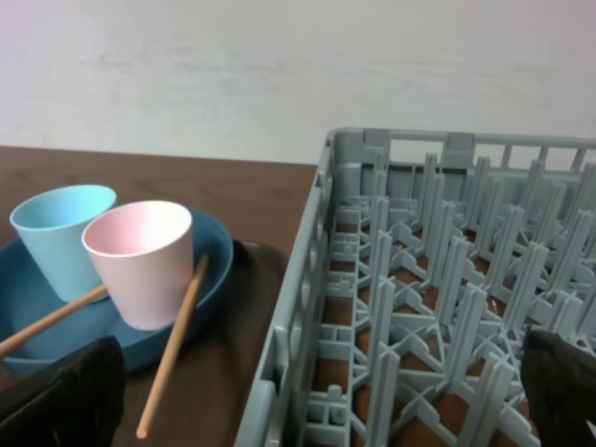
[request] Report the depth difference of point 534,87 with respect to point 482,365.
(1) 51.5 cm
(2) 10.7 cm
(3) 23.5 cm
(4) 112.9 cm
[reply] 3
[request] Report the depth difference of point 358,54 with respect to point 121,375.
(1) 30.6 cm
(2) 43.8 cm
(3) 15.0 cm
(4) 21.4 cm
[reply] 2
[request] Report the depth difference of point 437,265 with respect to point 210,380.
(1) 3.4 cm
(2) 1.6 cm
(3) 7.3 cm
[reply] 3
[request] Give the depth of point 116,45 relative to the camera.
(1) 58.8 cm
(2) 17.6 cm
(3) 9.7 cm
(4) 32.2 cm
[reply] 1
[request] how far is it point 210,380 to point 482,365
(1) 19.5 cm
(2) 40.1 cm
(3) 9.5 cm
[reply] 1
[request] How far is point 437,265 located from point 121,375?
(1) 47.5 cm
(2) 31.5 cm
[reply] 2
